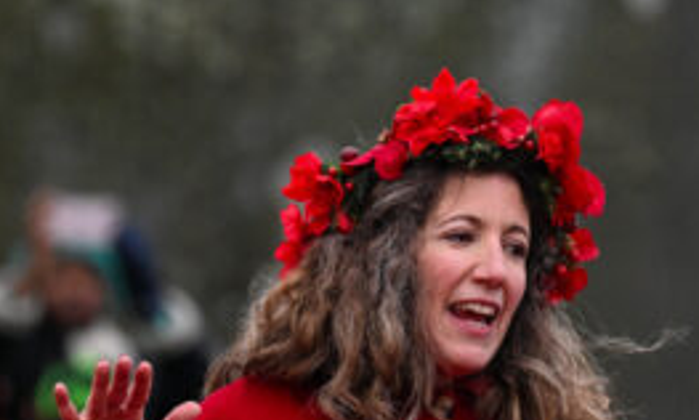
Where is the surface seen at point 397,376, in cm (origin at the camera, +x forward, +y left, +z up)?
(814, -8, -26)

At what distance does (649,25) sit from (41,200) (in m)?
3.87

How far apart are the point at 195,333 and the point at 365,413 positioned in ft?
19.8

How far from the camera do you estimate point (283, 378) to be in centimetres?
822

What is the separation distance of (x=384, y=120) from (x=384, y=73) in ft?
0.99

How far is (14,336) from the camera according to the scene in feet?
45.0

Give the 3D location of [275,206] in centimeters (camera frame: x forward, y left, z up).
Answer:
(1716, 25, 1)

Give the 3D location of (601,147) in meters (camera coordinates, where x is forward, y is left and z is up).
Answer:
(17.20, -0.84, 0.21)

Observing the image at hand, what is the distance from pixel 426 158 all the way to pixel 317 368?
424 mm

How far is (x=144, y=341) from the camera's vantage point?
540 inches

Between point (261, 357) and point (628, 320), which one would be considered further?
point (628, 320)

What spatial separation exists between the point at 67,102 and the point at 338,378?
31.2 ft

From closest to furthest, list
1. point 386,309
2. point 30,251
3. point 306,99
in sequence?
point 386,309 < point 30,251 < point 306,99

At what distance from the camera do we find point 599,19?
57.1ft

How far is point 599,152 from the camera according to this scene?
1720 cm

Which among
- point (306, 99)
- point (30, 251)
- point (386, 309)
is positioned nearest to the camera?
point (386, 309)

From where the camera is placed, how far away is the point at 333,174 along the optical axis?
28.1 feet

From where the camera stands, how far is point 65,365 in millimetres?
13393

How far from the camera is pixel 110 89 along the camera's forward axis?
17487mm

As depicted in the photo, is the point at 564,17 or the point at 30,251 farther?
the point at 564,17

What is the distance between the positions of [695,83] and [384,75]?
107cm

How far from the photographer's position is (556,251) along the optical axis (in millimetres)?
8708

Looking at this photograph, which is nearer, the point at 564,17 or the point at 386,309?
the point at 386,309
